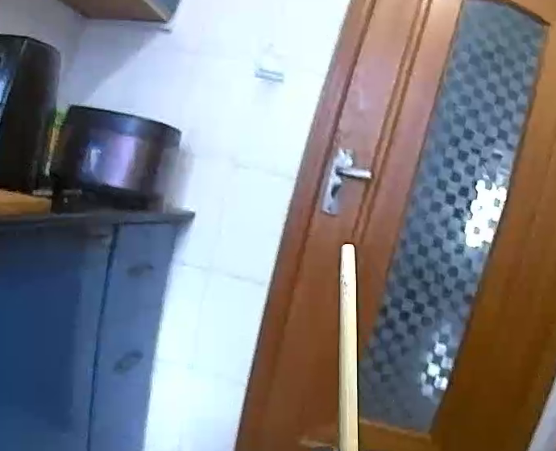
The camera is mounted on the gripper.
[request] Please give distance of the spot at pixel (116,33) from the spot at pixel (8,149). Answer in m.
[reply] around 0.764 meters
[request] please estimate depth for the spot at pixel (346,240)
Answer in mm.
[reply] around 1334 millimeters
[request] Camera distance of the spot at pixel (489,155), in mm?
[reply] around 1280 millimeters
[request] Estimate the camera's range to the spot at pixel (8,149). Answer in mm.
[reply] around 809 millimeters
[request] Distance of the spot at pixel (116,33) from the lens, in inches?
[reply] around 56.0 inches
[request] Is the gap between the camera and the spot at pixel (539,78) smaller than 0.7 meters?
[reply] no
